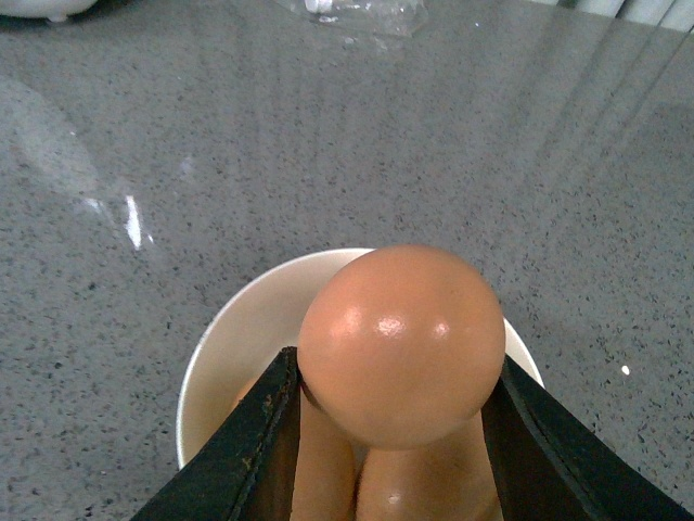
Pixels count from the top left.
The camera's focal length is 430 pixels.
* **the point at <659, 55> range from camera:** 15.7 in
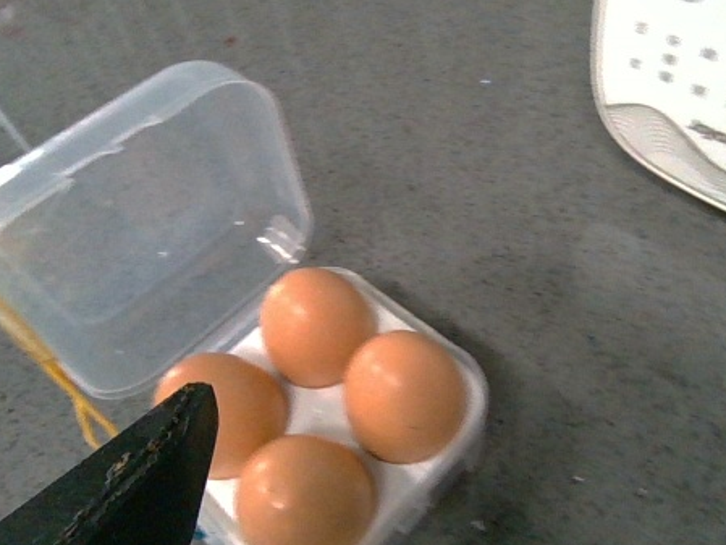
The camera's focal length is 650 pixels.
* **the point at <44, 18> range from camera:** 21.9 in
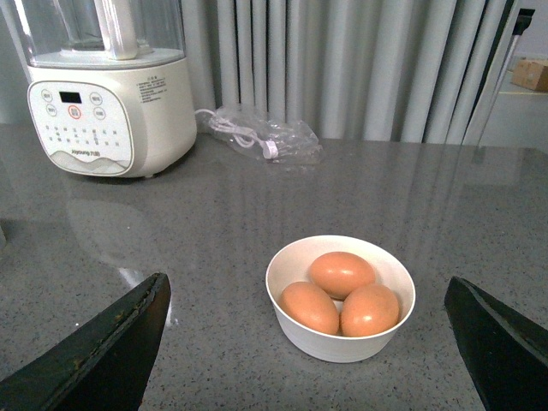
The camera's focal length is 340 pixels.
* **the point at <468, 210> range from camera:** 17.9 in
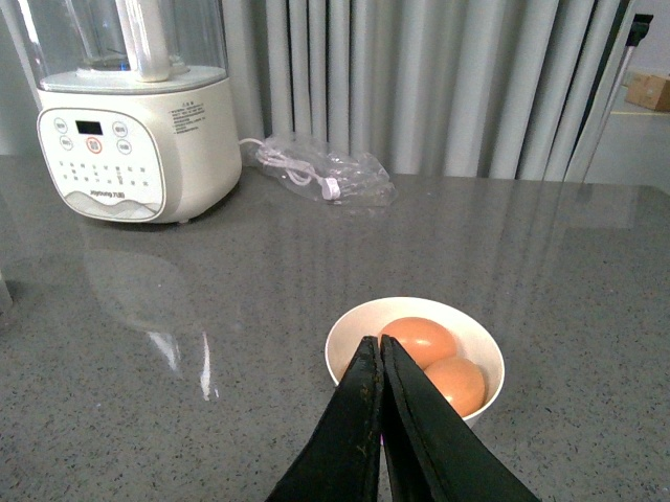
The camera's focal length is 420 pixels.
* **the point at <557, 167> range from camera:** 26.3 in
